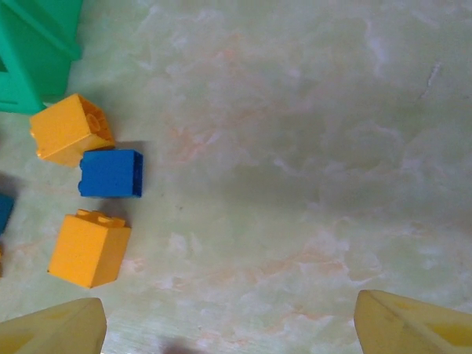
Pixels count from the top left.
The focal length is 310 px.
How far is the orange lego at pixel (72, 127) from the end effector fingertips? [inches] 6.5 inches from the fingertips.
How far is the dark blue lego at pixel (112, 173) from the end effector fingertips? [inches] 5.7 inches from the fingertips.
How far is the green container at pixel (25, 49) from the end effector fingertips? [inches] 7.8 inches from the fingertips.
